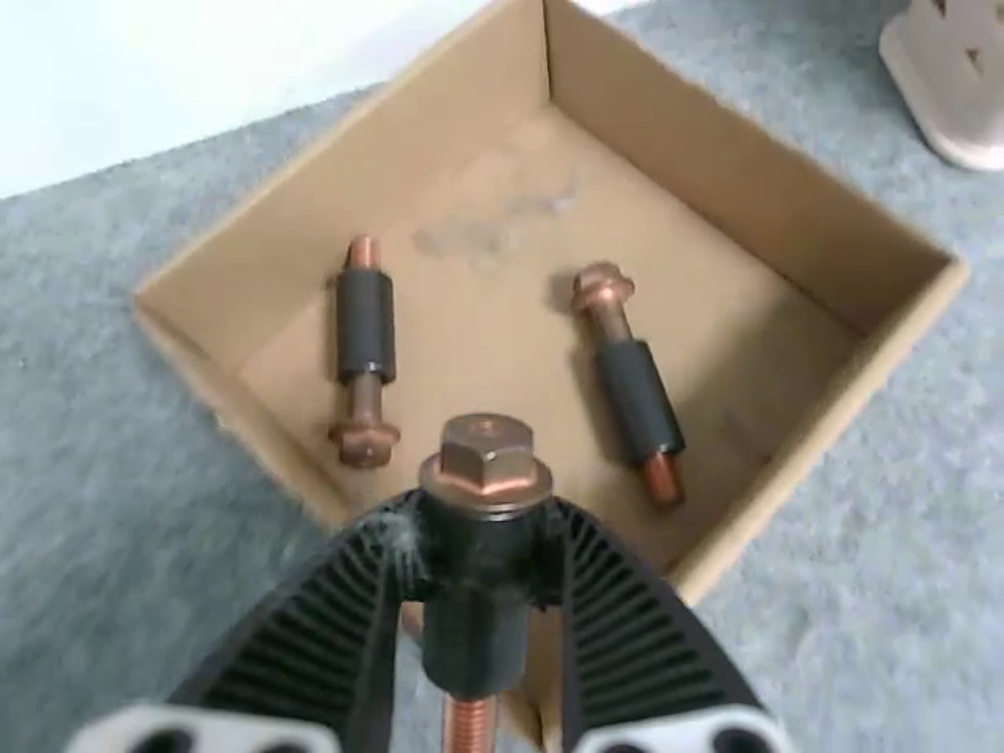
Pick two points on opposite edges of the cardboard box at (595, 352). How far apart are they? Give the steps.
Physical size ≈ 15.1 cm
Endpoints: (331, 133), (779, 505)
Size in the image = √((779 − 331)² + (505 − 133)²) = 582 px
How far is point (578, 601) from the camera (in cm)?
9.8
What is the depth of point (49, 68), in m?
0.22
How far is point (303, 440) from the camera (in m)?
0.22
